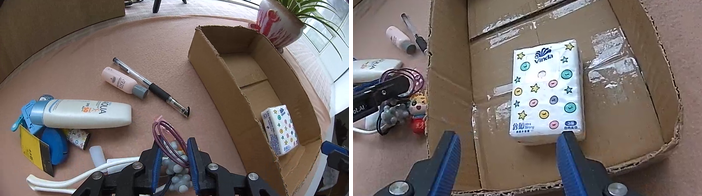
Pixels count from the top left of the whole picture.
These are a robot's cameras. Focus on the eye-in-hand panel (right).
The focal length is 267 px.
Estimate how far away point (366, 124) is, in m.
0.319
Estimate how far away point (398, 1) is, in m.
0.430
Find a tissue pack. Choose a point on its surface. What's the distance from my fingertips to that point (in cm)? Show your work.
Where the fingertips would meet: at (509, 143), depth ≈ 12.9 cm
Tissue pack: at (547, 91), depth ≈ 18.9 cm
Ahead = object depth − fingertip depth = 18.9 − 12.9 = 6.0 cm
Right of the fingertips ≈ 2.8 cm
Down from the fingertips ≈ -2.0 cm
Total distance = √(ahead² + right² + down²) = √(6.0² + 2.8² + (-2.0)²) = 6.9 cm
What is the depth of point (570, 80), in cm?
18.5
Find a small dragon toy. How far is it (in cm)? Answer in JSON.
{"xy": [419, 111], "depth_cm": 27.7}
